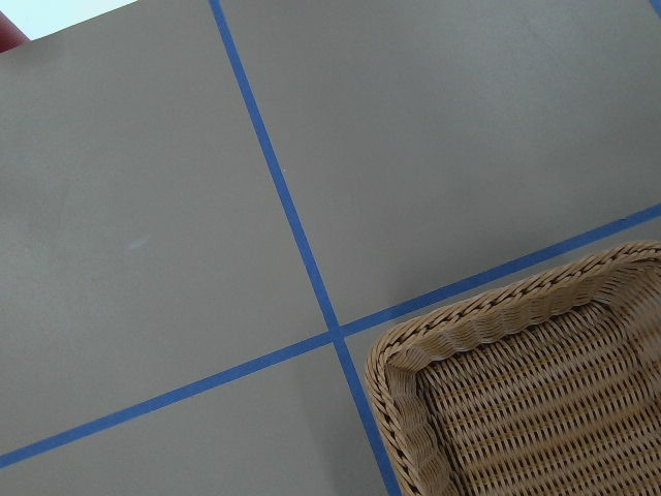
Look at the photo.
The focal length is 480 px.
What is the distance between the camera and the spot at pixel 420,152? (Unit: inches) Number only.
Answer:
17.5
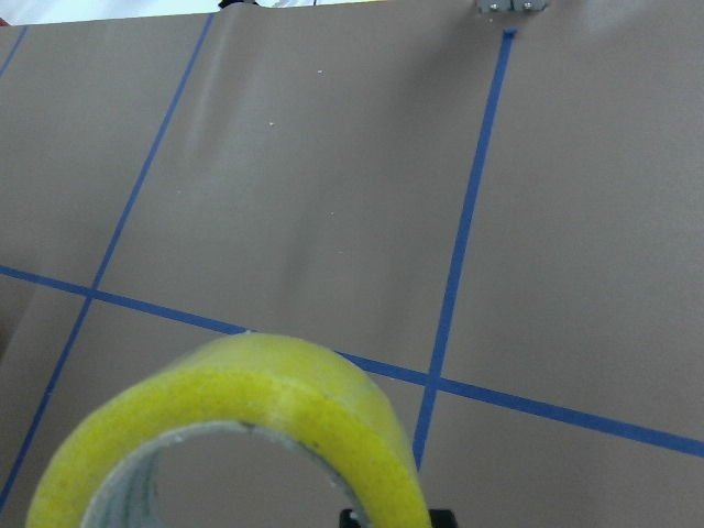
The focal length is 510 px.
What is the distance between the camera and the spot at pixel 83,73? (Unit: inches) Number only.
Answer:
29.1
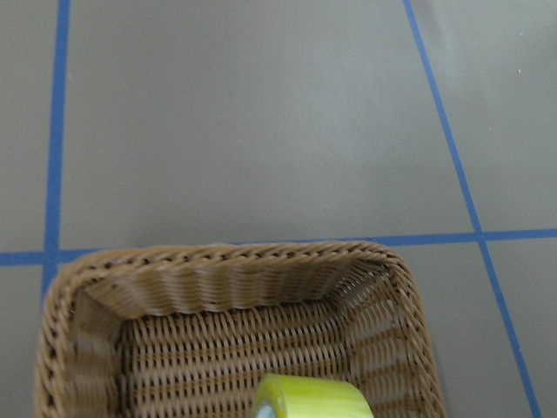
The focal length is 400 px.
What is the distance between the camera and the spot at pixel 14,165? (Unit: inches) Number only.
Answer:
12.3
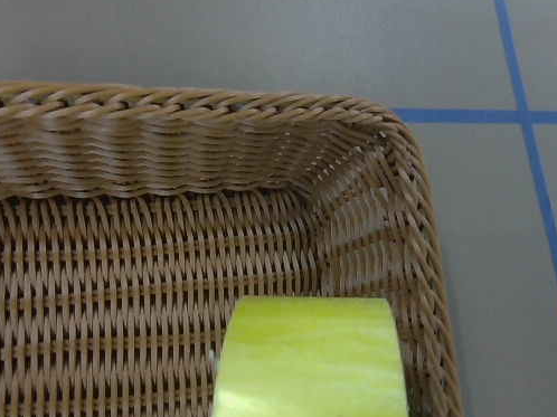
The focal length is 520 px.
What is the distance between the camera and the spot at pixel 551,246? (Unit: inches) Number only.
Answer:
14.4
